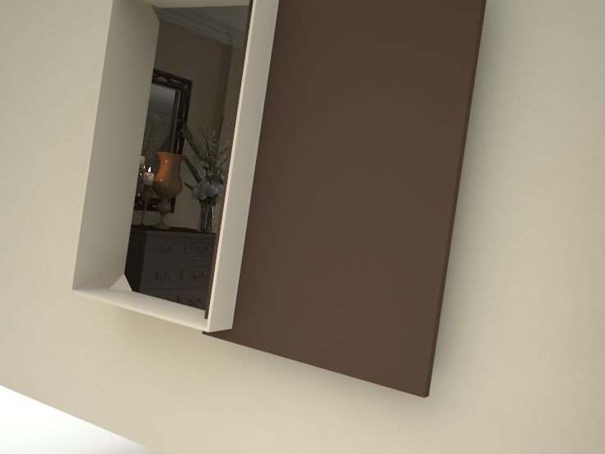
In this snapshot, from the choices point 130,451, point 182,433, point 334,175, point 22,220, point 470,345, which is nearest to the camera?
point 470,345

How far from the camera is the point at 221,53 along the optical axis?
5669 millimetres

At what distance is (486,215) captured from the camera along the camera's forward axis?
2.48 meters

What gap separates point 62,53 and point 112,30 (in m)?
0.69

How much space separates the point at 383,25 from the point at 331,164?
21.0 inches

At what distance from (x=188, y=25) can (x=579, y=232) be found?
375 cm

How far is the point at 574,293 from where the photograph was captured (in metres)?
2.31

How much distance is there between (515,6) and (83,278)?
6.99ft

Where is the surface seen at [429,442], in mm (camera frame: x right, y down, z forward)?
(445, 757, 2559)

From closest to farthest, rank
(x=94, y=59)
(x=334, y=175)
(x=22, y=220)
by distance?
(x=334, y=175) < (x=94, y=59) < (x=22, y=220)

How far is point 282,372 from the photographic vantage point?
2.92 metres

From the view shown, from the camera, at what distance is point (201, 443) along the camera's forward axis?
3.13m

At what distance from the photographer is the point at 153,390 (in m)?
3.30

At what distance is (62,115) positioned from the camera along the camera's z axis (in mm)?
3748

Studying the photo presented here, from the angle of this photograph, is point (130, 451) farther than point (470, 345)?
Yes

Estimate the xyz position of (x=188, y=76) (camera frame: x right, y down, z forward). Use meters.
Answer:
(-0.84, -1.12, 5.42)

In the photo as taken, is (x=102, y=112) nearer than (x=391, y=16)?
No

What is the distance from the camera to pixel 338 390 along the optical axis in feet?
9.10

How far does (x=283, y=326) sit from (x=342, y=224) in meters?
0.46

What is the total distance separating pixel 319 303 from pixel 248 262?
14.4 inches

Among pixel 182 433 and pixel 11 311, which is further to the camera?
pixel 11 311

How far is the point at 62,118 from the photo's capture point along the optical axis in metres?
3.75

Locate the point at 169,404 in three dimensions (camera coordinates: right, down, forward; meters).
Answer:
(-0.58, 0.78, 3.24)
